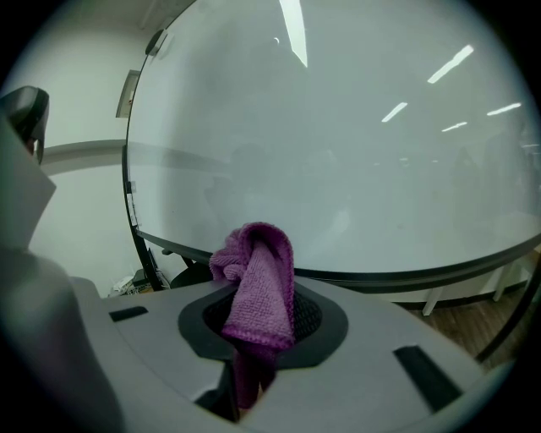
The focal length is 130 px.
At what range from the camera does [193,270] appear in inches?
27.52

